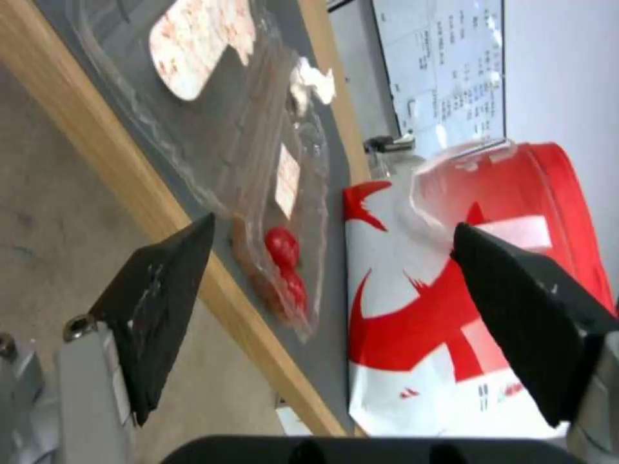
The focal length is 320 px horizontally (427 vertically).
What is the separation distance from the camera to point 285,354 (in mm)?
261

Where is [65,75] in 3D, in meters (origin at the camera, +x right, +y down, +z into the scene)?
(-0.098, -0.048, 0.127)

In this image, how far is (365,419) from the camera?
1.255 feet

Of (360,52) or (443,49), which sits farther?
(360,52)

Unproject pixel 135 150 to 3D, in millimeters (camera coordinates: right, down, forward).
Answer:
(-83, -30, 151)

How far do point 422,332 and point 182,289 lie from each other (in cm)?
31.4

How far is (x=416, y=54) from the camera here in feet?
10.25

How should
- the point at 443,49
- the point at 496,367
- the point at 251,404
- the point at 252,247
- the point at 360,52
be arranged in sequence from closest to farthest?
1. the point at 252,247
2. the point at 496,367
3. the point at 251,404
4. the point at 443,49
5. the point at 360,52

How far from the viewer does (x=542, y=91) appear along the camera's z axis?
2607 mm

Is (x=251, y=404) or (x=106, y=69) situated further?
(x=251, y=404)

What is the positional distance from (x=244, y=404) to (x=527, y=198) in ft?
4.40

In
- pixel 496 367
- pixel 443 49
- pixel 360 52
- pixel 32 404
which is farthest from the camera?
pixel 360 52

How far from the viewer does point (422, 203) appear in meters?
0.40

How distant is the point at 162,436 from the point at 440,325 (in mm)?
966

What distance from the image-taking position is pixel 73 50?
12.9cm

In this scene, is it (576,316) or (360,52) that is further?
(360,52)

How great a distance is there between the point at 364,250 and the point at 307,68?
19.8 cm

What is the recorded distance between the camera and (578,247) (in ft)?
0.99

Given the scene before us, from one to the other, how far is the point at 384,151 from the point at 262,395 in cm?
168.1

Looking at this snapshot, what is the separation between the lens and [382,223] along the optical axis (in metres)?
0.44

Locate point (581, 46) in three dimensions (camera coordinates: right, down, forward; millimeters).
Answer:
(2101, -1071, 2387)

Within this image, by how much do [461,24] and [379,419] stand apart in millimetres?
2979

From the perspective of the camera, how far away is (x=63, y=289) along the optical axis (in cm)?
78.2
